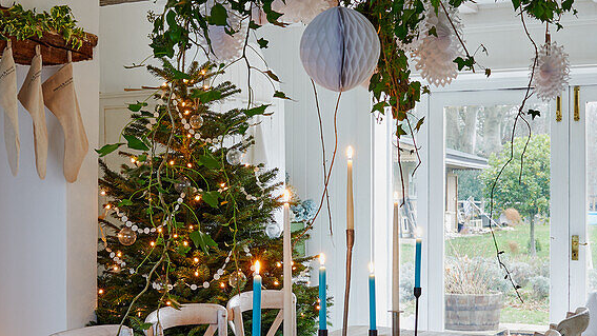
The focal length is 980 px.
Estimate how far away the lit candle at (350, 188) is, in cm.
301.1
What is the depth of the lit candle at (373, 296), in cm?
329.2
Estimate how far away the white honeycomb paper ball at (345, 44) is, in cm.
281.1
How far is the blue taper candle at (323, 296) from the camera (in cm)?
302.5
